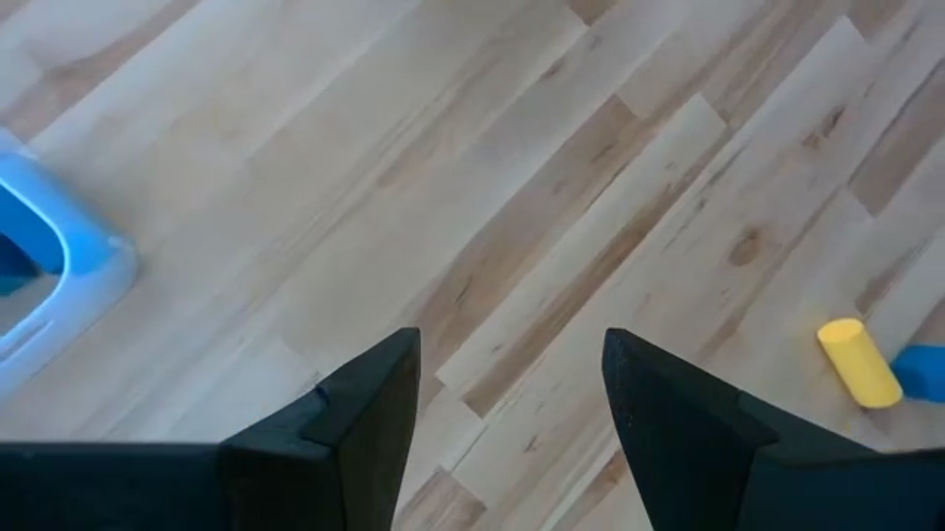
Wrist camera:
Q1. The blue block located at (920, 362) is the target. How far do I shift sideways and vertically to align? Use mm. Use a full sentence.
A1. To center the blue block located at (920, 362) on the tool axis, the gripper moves 323 millimeters to the right and 131 millimeters down.

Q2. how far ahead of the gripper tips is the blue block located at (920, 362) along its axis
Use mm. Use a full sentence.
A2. In the pointing direction, the distance still to close between the jaws and the blue block located at (920, 362) is 215 millimeters.

